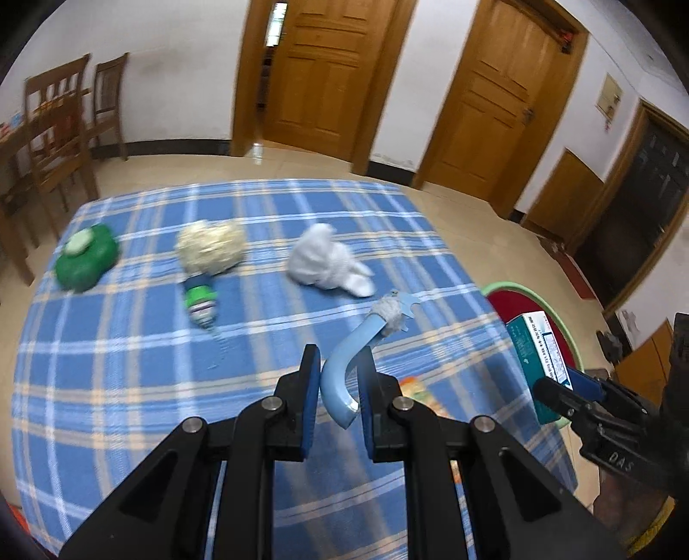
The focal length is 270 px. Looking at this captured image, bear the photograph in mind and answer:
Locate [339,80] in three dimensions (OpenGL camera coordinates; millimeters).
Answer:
(-13, 1441, -1461)

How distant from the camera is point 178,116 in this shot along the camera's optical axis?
133.2 cm

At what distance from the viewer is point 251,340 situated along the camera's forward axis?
8.07 inches

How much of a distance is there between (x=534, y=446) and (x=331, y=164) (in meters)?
1.96

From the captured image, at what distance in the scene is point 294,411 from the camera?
0.240ft

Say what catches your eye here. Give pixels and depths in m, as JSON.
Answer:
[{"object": "cream fluffy ball", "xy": [211, 248], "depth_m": 0.211}, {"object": "crumpled white tissue", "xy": [327, 259], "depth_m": 0.230}, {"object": "small green-white bottle", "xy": [201, 302], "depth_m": 0.197}, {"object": "blue plaid table", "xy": [129, 388], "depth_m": 0.147}, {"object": "bin", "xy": [523, 291], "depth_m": 0.373}, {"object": "razor", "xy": [344, 362], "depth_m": 0.107}]

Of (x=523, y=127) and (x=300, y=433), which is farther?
(x=523, y=127)

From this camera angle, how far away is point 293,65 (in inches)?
56.23

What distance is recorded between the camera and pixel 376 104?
1.40 metres

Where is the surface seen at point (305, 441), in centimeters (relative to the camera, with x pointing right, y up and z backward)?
(-1.0, -4.5, -6.6)

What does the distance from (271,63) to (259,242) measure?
2.05m

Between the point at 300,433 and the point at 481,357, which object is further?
the point at 481,357

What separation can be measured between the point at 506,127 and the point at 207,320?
2408 mm

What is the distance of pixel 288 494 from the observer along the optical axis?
13.2 centimetres

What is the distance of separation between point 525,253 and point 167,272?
84.57 inches

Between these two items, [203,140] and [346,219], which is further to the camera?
[203,140]

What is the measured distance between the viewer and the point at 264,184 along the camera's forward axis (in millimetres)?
370

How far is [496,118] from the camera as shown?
5.034ft
